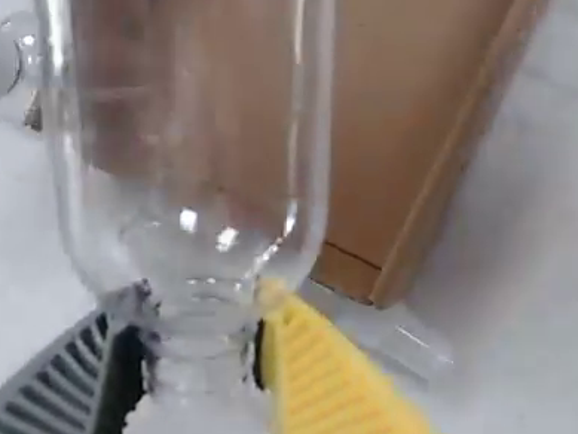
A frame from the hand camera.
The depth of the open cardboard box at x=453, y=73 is 24.7 cm.
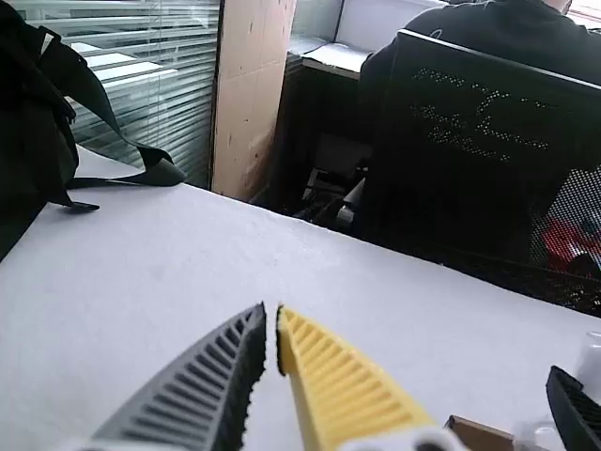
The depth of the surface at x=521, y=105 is 54.0 cm.
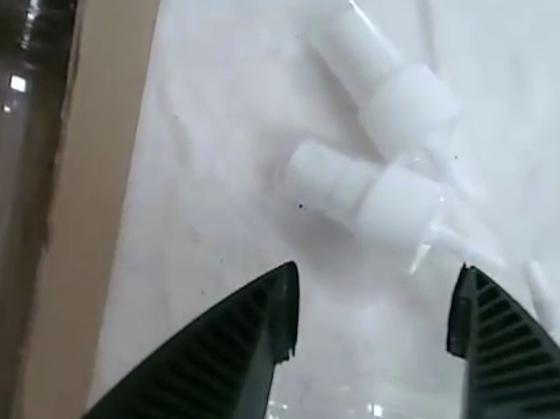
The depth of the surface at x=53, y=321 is 13.3 cm.
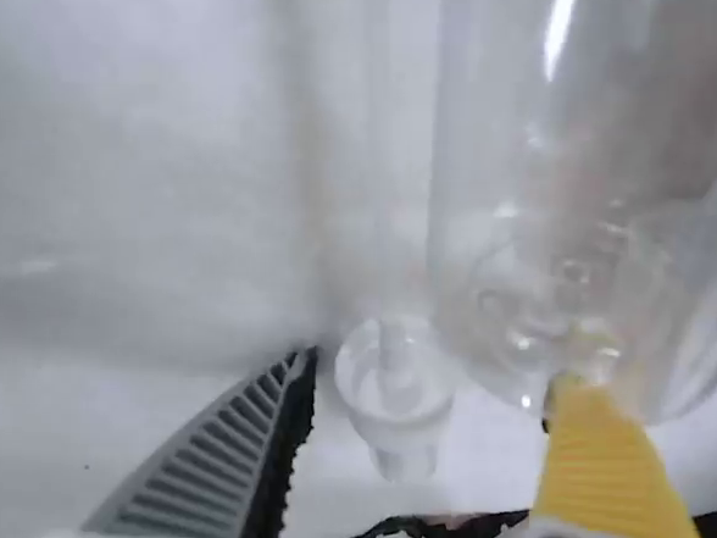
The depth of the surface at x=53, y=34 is 7.0 cm.
